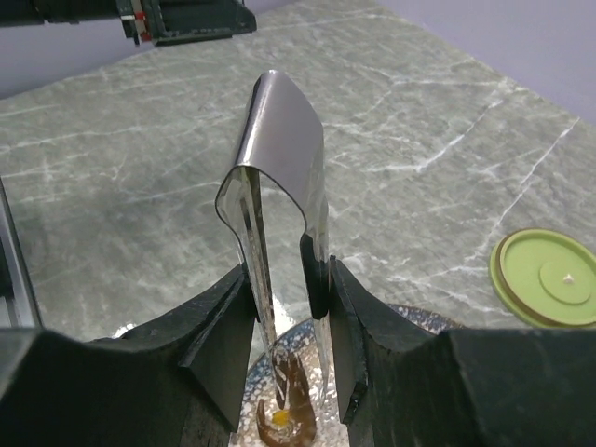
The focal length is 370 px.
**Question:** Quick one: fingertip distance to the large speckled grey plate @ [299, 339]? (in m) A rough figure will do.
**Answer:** Roughly 0.19 m.

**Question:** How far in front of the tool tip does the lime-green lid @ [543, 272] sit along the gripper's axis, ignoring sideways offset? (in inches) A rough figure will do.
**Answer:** Roughly 4 in.

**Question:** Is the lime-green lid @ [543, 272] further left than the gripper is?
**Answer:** No.

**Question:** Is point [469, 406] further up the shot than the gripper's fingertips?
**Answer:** No.

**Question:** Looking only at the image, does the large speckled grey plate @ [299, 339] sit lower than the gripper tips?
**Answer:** Yes.

